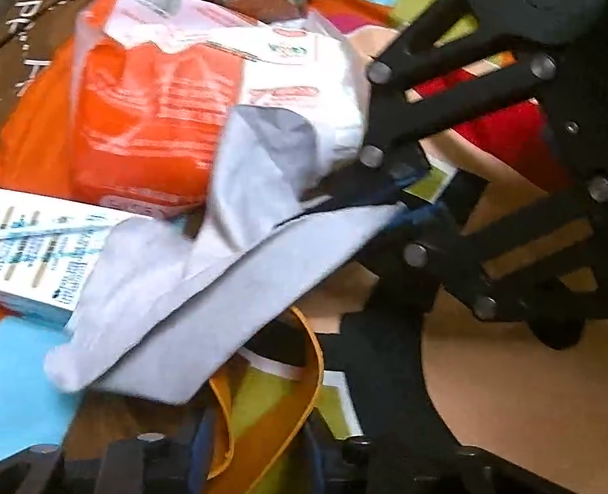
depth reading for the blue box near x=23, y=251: 198 mm
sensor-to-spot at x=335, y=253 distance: 160 mm
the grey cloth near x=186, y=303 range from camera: 151 mm
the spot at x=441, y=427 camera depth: 171 mm
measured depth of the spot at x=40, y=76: 258 mm
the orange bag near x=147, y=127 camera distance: 193 mm
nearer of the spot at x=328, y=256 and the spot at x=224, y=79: The spot at x=328, y=256
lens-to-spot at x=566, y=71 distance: 131 mm
